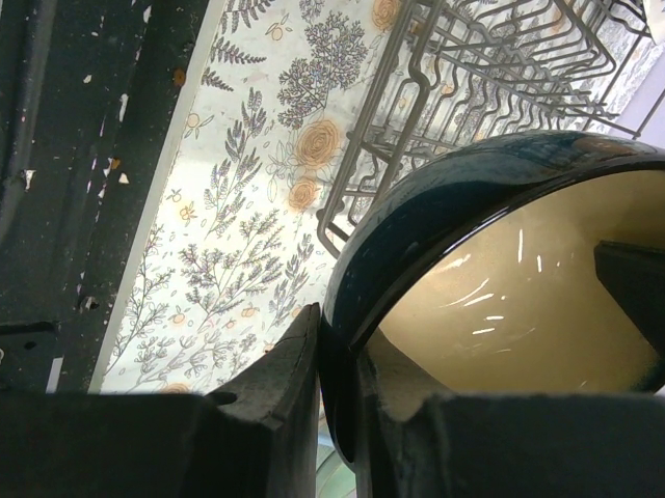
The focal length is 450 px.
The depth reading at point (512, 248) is 0.155 m.
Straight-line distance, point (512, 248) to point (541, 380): 0.052 m.
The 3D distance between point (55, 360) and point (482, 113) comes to 0.434 m.
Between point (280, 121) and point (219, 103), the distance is 0.048 m.
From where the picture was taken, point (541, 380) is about 0.164 m away.
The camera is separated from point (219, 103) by 0.276 m.
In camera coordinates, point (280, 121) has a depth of 0.311 m.
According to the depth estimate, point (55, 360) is 0.304 m from the camera.
